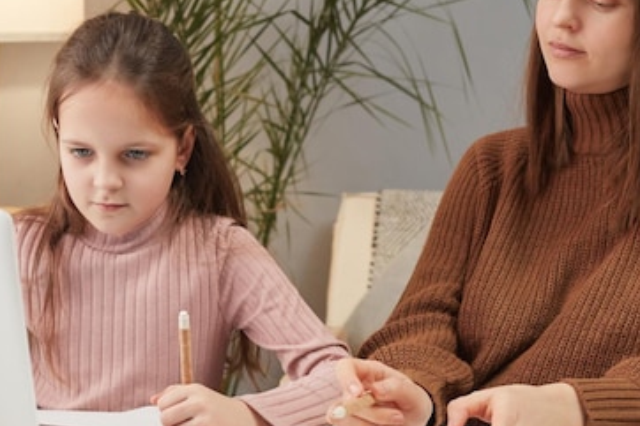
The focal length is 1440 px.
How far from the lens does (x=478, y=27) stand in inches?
127

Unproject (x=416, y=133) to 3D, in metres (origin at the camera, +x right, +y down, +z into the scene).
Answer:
(0.22, -0.18, 3.28)

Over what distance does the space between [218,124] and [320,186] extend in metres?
0.41

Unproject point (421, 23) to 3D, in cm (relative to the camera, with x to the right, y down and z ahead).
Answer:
(23, -43, 324)

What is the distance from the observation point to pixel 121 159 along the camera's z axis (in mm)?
1815

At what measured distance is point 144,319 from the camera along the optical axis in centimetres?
191

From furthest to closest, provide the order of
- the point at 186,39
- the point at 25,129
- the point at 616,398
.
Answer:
the point at 25,129 → the point at 186,39 → the point at 616,398

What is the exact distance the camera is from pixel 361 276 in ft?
9.70

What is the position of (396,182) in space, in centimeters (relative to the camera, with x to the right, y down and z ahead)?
(18, -7, 330)

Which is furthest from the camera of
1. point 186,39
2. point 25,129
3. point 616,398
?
point 25,129

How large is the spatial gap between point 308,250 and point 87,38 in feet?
4.99

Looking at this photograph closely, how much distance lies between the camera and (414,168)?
3.28 m

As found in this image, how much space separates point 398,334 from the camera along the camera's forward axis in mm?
1710

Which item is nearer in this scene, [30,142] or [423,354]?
[423,354]

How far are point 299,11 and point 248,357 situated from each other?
140 cm

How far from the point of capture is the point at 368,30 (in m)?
3.26

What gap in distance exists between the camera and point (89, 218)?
182 cm

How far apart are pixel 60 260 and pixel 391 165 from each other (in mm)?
1482

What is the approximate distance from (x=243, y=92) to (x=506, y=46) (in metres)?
0.61

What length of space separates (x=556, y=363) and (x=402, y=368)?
0.18m

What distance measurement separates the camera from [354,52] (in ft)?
10.7

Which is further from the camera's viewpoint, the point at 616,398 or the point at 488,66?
the point at 488,66
